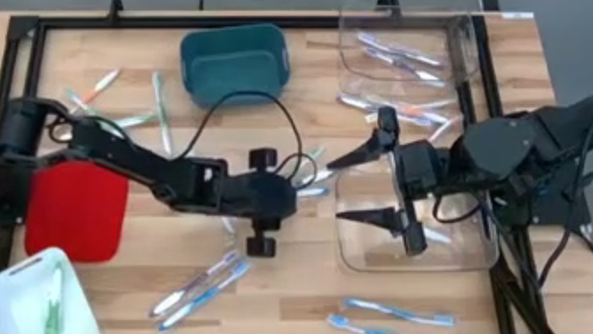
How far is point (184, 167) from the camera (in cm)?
82.3
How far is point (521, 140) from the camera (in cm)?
59.4
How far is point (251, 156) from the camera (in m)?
0.971
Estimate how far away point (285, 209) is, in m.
0.878
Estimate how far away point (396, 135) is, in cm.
71.5
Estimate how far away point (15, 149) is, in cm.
69.9
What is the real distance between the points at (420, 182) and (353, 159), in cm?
11.4
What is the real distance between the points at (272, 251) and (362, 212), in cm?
27.3
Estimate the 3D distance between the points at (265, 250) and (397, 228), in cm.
31.0
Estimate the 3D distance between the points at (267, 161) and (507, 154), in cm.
42.7
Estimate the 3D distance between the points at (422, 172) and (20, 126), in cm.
48.4
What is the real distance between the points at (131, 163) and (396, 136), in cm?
34.9
